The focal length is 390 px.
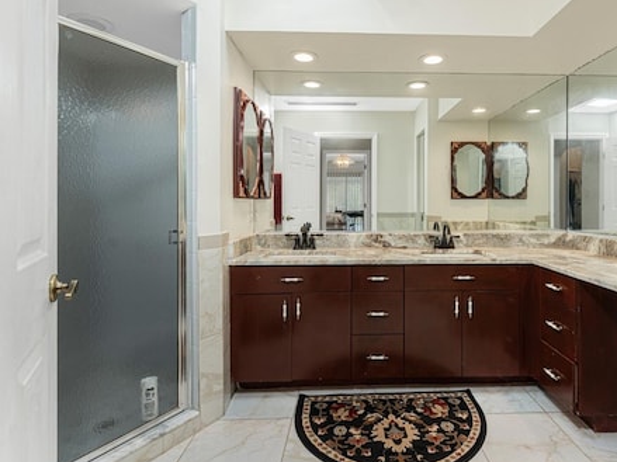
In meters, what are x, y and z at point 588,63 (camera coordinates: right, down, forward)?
(1.86, -1.11, 2.31)

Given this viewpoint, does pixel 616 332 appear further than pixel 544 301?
No

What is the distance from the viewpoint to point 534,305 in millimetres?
2184

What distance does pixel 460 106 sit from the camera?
290 centimetres

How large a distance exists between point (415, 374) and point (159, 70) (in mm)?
2186

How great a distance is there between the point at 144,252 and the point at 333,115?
5.73 ft

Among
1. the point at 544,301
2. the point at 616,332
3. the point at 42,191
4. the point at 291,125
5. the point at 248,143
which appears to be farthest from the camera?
the point at 291,125

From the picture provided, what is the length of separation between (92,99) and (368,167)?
1.88 m

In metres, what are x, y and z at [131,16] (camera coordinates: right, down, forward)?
(-0.91, -1.13, 2.11)

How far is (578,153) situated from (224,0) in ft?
8.07

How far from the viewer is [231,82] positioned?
232 cm

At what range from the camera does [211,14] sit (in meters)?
2.05

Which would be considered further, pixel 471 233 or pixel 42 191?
pixel 471 233

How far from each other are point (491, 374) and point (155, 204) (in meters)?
2.13

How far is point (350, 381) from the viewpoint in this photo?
2.40 m

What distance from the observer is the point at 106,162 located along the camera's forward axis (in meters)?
1.88

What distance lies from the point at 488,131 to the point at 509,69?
1.88 ft

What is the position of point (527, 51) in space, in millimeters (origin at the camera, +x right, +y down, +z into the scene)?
(1353, -1109, 2177)

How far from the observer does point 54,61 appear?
41.1 inches

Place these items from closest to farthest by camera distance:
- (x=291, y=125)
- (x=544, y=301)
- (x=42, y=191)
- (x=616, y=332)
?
(x=42, y=191)
(x=616, y=332)
(x=544, y=301)
(x=291, y=125)

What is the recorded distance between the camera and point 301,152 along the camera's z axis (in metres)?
3.05

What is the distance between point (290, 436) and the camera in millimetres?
2028

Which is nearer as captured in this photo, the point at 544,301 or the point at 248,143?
the point at 544,301
